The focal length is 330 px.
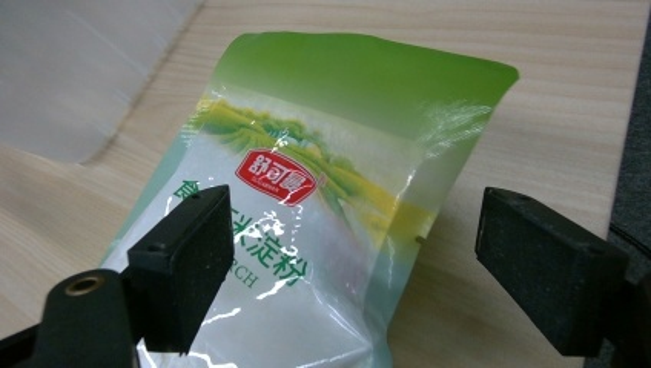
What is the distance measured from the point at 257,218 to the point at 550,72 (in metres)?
0.148

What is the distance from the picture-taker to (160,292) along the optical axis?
0.208 feet

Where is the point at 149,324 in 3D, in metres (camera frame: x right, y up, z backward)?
(-0.034, -0.028, -0.065)

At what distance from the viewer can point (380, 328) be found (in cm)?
10.7

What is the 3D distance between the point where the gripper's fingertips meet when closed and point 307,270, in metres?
0.031

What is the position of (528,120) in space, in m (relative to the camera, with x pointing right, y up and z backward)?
(0.091, 0.028, -0.148)

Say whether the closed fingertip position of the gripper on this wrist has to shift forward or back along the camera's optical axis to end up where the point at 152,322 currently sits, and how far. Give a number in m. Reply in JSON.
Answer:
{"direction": "back", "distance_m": 0.047}

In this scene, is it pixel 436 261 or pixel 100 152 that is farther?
pixel 100 152

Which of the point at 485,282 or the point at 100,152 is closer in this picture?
the point at 485,282

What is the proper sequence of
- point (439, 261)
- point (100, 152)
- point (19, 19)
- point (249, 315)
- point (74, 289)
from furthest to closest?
point (100, 152) > point (19, 19) > point (439, 261) > point (249, 315) > point (74, 289)

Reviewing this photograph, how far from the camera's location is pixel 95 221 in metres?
0.214

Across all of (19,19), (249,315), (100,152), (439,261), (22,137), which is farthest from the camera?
(100,152)

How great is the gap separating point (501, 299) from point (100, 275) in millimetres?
130

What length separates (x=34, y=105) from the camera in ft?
0.627

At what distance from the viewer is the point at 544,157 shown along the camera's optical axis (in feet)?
0.461

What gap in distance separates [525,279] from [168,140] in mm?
213

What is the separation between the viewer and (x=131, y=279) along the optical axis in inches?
2.49

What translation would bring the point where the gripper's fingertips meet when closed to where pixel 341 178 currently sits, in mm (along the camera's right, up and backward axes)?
(-2, 9, -19)

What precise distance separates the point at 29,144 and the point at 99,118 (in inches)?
1.60

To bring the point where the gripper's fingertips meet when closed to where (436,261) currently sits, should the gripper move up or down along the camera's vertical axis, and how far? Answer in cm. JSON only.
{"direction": "down", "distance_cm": 2.6}

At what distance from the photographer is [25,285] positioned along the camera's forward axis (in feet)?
0.699

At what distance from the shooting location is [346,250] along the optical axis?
4.66 inches

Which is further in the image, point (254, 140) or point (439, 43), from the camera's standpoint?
point (439, 43)

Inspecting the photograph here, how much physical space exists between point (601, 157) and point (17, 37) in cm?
28.2

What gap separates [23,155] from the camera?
0.271 m

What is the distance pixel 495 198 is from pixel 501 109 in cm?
8.5

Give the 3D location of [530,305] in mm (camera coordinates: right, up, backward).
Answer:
(47, -28, -76)
